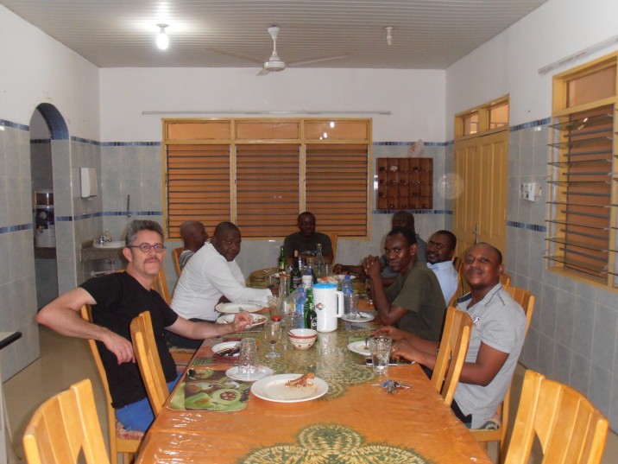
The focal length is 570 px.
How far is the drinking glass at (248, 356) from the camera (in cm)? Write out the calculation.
Opposite edges: (249, 337), (247, 376)
Real span ≈ 15.1 cm
Span in pixels = sqrt((249 - 247)^2 + (376 - 337)^2) = 39 px
Distance from the camera = focal length * real span / span in pixels = 570 * 15.1 / 39 = 220.7 cm
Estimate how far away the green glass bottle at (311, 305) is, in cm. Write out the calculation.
Opposite edges: (309, 286), (310, 329)
Real span ≈ 21.6 cm
Span in pixels = sqrt((310 - 309)^2 + (329 - 286)^2) = 43 px
Distance from the camera = focal length * real span / span in pixels = 570 * 21.6 / 43 = 286.3 cm
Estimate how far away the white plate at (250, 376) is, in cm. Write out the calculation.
Opposite edges: (225, 375), (273, 373)
Real span ≈ 18.4 cm
Span in pixels = sqrt((273 - 225)^2 + (375 - 373)^2) = 48 px
Distance from the camera = focal length * real span / span in pixels = 570 * 18.4 / 48 = 218.5 cm
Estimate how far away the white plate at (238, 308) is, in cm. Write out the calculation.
Opposite edges: (215, 307), (266, 307)
Real span ≈ 31.9 cm
Span in pixels = 266 - 215 = 51 px
Distance from the camera = focal length * real span / span in pixels = 570 * 31.9 / 51 = 356.5 cm
